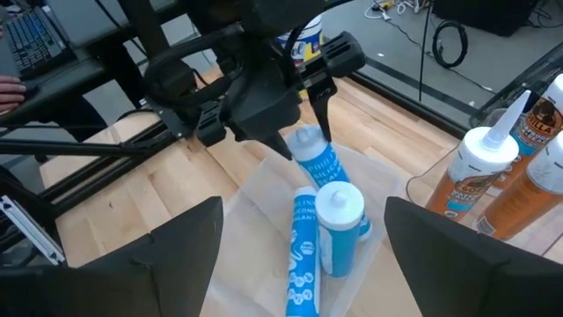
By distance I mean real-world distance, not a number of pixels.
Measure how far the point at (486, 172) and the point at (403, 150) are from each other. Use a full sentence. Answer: A string stretched from the point at (486, 172) to the point at (403, 150) would measure 28 cm.
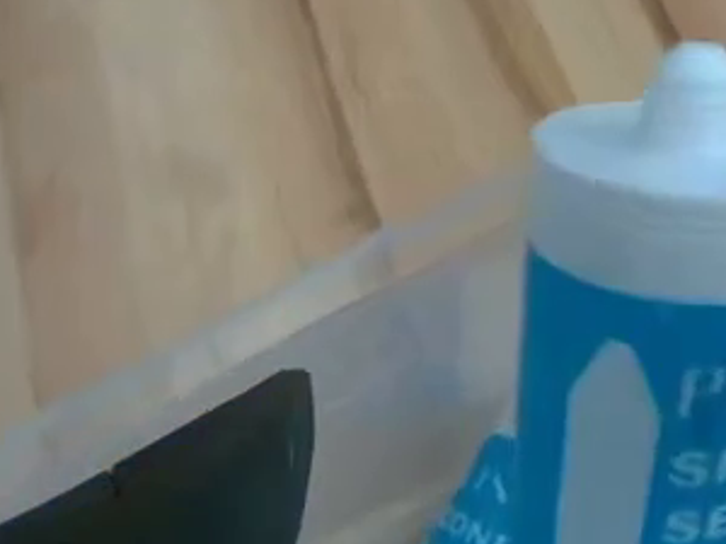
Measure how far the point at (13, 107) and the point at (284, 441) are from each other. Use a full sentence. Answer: A string stretched from the point at (13, 107) to the point at (284, 441) would measure 30 cm.
